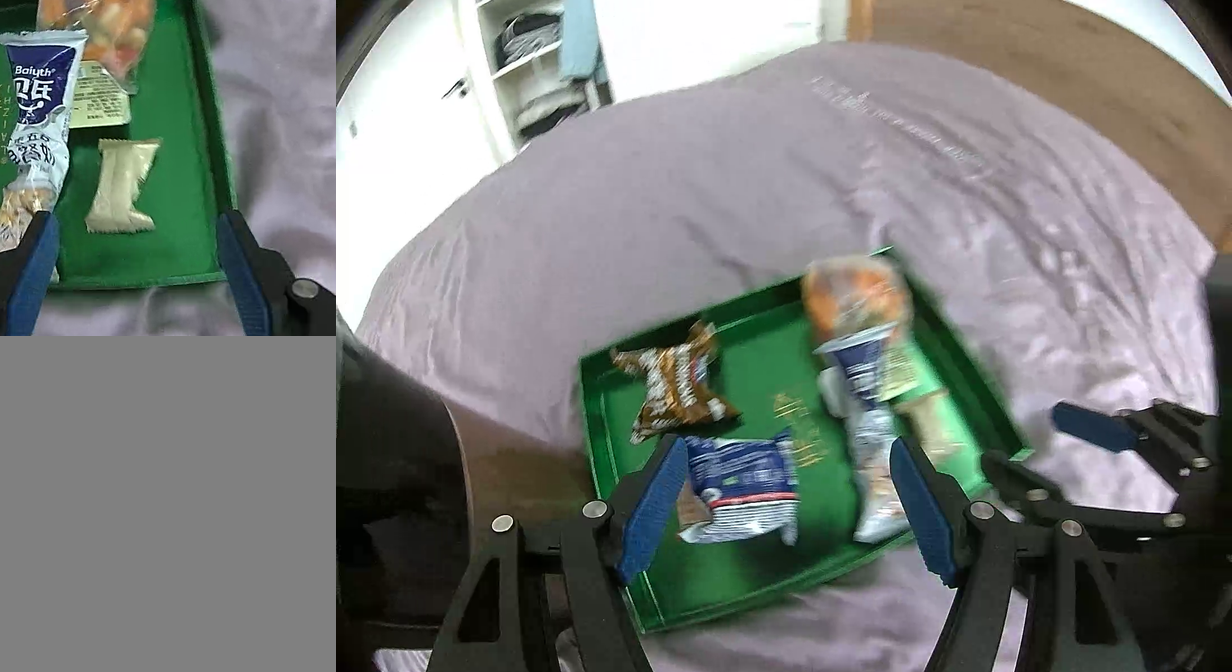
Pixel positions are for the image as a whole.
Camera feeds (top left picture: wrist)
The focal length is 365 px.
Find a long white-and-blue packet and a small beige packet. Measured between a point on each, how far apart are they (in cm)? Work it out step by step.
Long white-and-blue packet: at (33, 136), depth ≈ 18.8 cm
Small beige packet: at (122, 185), depth ≈ 19.6 cm
Offset across the image ≈ 5.4 cm
Depth offset = 19.6 - 18.8 = 0.8 cm
Straight-line distance = √(offset across the image² + depth offset²) = √(5.4² + 0.8²) = 5.5 cm
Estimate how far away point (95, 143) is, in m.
0.224
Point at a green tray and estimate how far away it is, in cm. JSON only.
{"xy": [195, 94], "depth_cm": 24.0}
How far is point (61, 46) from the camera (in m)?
0.185
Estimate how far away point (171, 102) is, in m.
0.238
